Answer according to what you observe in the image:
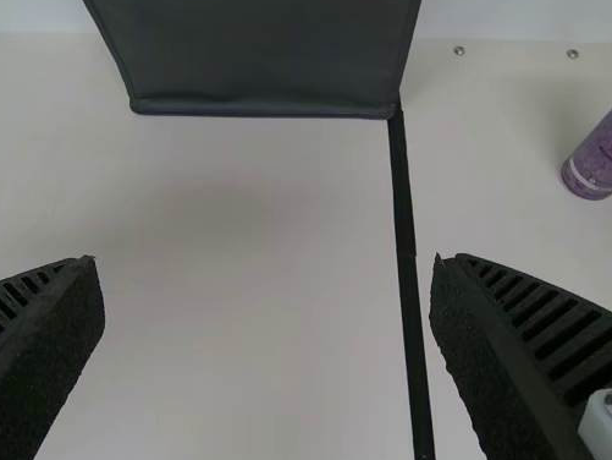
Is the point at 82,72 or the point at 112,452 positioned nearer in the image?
the point at 112,452

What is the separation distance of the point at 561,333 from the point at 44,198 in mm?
518

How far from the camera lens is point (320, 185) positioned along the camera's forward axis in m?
0.505

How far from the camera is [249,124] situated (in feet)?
1.762

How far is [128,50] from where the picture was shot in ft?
1.539

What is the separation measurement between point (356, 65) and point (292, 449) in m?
0.363

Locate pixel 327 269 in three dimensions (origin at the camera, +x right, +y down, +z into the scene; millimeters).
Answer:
(21, 38, 463)

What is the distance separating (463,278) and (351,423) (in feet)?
1.110

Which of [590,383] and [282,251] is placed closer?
[590,383]

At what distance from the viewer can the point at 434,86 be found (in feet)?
1.860

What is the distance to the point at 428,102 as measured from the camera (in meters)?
0.557

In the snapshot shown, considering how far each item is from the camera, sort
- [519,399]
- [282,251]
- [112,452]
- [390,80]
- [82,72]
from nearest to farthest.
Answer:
[519,399]
[112,452]
[282,251]
[390,80]
[82,72]

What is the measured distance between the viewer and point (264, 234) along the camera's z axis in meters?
0.478

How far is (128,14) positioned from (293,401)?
1.224 ft

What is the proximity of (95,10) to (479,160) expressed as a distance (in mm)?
406

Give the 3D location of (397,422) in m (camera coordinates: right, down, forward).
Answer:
(0.078, 0.164, 0.404)

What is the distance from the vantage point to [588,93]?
56.9 centimetres

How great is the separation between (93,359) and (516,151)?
1.569 ft

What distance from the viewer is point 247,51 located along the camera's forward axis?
18.52 inches

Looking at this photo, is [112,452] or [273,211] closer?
[112,452]

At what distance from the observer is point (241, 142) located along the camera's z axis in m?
0.526

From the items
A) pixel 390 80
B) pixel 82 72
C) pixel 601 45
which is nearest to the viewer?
pixel 390 80

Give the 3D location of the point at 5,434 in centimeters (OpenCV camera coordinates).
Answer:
(-4.7, 3.2, 7.3)
